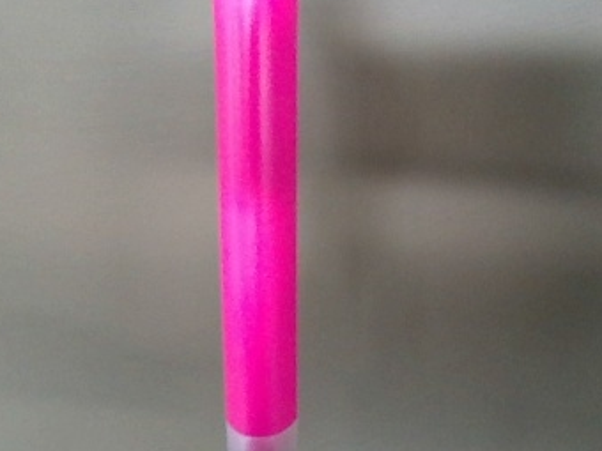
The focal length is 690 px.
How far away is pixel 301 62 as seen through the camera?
0.176m

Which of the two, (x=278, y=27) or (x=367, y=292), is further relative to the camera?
(x=367, y=292)

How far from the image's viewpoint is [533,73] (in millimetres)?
166

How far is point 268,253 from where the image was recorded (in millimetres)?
126

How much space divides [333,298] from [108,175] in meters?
0.073

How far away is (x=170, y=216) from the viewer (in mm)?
198

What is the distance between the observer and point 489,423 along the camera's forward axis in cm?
20.2

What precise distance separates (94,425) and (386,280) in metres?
0.115

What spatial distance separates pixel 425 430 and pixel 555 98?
10.4cm

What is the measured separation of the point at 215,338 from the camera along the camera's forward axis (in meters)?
0.210

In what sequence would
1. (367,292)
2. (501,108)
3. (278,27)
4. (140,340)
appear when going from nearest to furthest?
1. (278,27)
2. (501,108)
3. (367,292)
4. (140,340)

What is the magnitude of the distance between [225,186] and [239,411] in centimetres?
4.6

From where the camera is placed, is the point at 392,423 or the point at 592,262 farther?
the point at 392,423

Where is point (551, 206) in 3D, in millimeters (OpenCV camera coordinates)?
(64, -5, 176)

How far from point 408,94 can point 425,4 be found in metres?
0.022

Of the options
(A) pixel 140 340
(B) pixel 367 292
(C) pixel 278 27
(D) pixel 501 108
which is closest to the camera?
(C) pixel 278 27

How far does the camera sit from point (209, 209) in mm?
195

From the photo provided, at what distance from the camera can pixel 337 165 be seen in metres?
0.183

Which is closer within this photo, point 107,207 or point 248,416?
point 248,416

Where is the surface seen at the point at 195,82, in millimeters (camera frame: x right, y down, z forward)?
(-28, -38, 183)

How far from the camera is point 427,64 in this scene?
170 mm

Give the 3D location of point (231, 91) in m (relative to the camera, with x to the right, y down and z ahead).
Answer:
(-0.012, -0.023, 0.119)

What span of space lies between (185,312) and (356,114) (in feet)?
0.264
